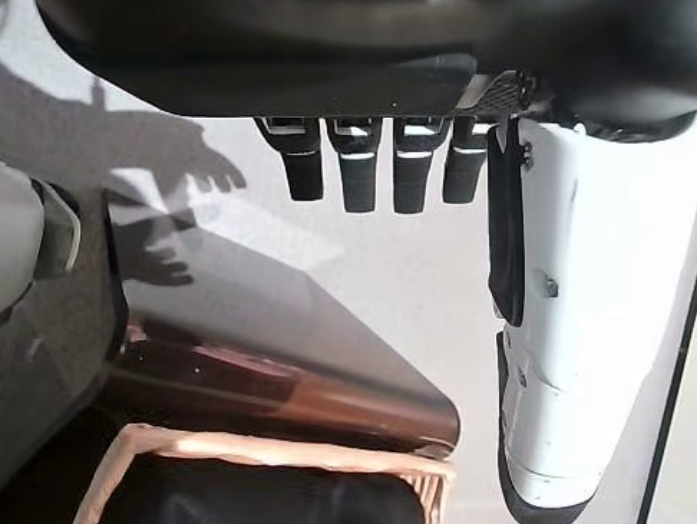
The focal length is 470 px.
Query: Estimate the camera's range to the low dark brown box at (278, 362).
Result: Roughly 285 mm.
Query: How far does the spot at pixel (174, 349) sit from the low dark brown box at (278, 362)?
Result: Roughly 65 mm.
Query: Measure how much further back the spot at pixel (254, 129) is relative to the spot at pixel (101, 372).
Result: Roughly 385 mm.
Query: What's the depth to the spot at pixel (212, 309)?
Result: Roughly 307 mm.
